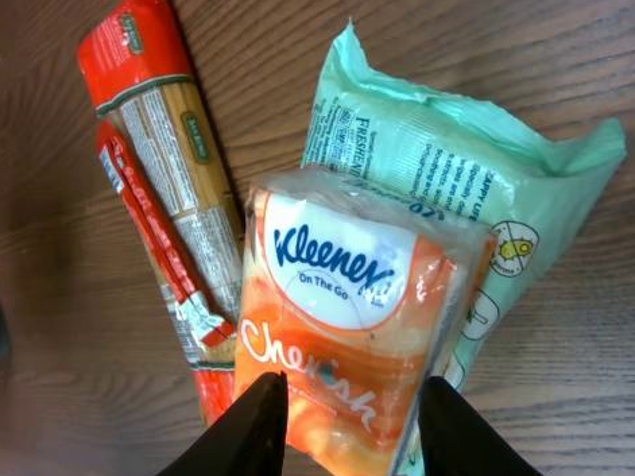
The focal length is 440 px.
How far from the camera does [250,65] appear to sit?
26.1 centimetres

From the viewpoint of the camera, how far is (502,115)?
0.091 metres

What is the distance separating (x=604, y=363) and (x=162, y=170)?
0.259m

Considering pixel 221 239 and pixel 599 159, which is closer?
pixel 599 159

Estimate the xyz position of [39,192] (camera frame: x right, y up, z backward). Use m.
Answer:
(-0.262, 0.044, -0.437)

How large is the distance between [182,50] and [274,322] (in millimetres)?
234

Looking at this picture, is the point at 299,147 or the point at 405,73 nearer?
the point at 405,73

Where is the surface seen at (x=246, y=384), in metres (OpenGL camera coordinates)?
(-0.019, -0.040, -0.122)

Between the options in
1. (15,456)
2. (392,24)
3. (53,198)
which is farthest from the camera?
(15,456)

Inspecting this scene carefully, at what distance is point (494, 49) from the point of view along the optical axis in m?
0.184

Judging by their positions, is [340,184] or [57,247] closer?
[340,184]

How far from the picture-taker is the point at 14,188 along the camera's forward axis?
46.5 centimetres

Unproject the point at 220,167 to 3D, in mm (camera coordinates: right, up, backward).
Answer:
(-60, 44, -283)

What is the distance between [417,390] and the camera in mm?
94

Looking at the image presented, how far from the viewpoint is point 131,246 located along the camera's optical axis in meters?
0.372

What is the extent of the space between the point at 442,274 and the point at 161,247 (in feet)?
0.751

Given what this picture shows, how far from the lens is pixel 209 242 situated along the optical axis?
0.274 metres

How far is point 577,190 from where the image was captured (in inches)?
3.44

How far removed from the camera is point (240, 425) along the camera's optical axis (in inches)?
2.78

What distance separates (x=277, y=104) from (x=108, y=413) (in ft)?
1.223

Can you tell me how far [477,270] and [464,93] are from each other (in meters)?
0.132

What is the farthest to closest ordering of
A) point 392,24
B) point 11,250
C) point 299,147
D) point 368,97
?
point 11,250
point 299,147
point 392,24
point 368,97

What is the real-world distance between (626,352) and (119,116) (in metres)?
0.304
